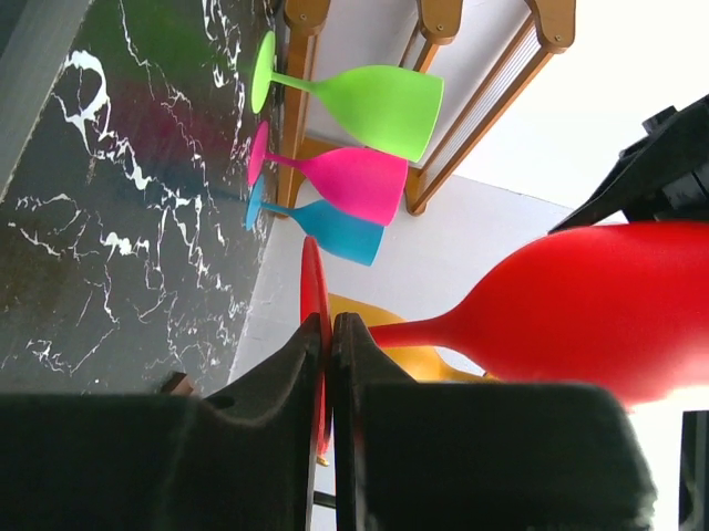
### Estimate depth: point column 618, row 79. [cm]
Approximately 63.0 cm.

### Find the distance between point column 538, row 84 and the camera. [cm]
Approximately 67.1 cm.

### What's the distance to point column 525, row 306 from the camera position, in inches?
Approximately 6.8 in.

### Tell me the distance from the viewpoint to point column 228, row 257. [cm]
Approximately 48.6 cm.

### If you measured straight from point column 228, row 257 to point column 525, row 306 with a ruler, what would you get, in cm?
Approximately 37.8 cm.

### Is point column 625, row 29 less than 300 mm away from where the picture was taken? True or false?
False.

